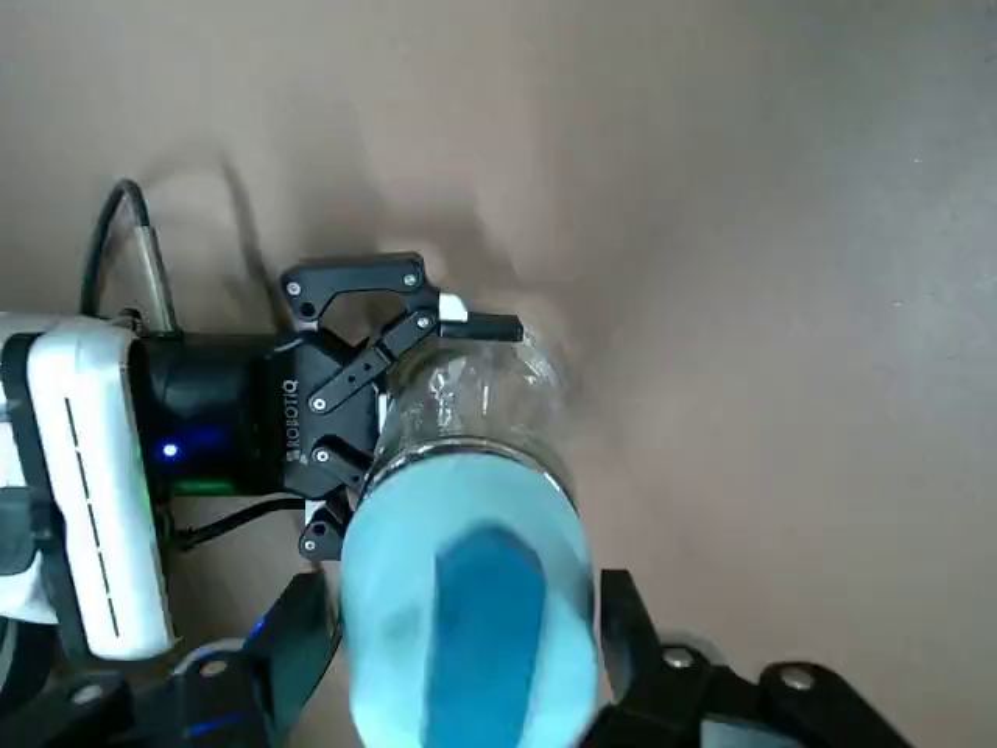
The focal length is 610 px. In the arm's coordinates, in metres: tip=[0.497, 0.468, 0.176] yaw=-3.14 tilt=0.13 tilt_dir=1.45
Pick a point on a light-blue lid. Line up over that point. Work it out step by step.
Light-blue lid: pixel (466, 608)
Where the gripper would land: (467, 587)
Offset right in the image ≈ 0.003 m
Offset up in the image ≈ 0.023 m (measured in the arm's xy plane; from this camera angle, the point appears below the landing spot)
Image right, in the arm's axes = (cos(yaw), sin(yaw)) = (cos(-3.14), sin(-3.14)) = (-1.000, -0.002)
Image up, in the arm's axes = (-sin(yaw), cos(yaw)) = (0.002, -1.000)
Move = offset right × image right + offset up × image up = 0.003 × (-1.000, -0.002) + 0.023 × (0.002, -1.000) = (-0.003, -0.023) m
New position = tip + move = (0.497, 0.468) + (-0.003, -0.023) = (0.494, 0.445) m
Distance to move = √((-0.003)² + (-0.023)²) = 0.023 m
Lined up before moving (within 0.02 m)? 0.023 ≥ 0.02, so no
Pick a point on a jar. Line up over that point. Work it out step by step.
Jar: pixel (475, 398)
Where the gripper would land: (467, 587)
Offset right in the image ≈ 0.000 m
Offset up in the image ≈ 0.037 m
Image right, in the arm's axes = (cos(yaw), sin(yaw)) = (cos(-3.14), sin(-3.14)) = (-1.000, -0.002)
Image up, in the arm's axes = (-sin(yaw), cos(yaw)) = (0.002, -1.000)
Move = offset right × image right + offset up × image up = 0.000 × (-1.000, -0.002) + 0.037 × (0.002, -1.000) = (0.000, -0.037) m
New position = tip + move = (0.497, 0.468) + (0.000, -0.037) = (0.497, 0.431) m
Distance to move = √(0.000² + (-0.037)²) = 0.037 m
Lined up before moving (within 0.02 m)? 0.037 ≥ 0.02, so no
